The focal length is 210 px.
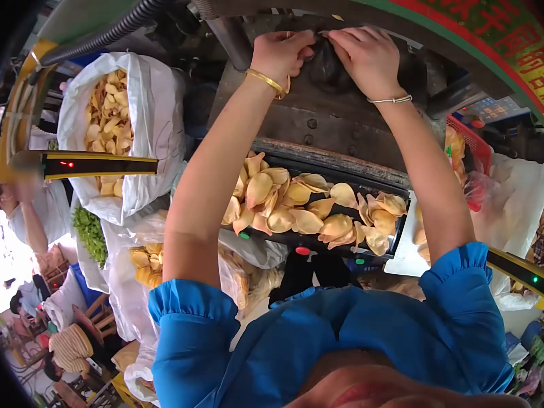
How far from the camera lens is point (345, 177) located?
1.562 ft

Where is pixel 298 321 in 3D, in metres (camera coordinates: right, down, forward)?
(0.027, 0.127, 0.199)

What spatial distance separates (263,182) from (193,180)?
249 millimetres

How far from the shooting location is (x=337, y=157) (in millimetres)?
409

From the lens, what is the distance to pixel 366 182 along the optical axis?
47.0cm

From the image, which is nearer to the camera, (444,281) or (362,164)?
(444,281)

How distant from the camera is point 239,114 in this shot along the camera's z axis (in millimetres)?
231

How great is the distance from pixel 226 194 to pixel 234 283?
0.407m

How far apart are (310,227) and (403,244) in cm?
30.6

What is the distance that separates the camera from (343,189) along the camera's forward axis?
1.625 ft

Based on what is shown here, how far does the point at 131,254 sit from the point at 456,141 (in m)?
1.218

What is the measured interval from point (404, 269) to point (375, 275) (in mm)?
388

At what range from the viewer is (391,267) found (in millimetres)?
530

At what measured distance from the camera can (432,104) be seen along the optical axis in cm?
30.8

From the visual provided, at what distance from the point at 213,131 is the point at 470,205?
2.356 ft

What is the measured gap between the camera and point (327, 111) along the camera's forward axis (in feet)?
1.173

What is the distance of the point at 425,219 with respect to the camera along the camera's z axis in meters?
0.258

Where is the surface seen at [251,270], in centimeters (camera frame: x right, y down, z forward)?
(-7.8, 24.6, 75.3)

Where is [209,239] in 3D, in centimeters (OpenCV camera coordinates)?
(-7.8, 4.4, 24.9)

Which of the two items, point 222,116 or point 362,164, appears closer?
point 222,116
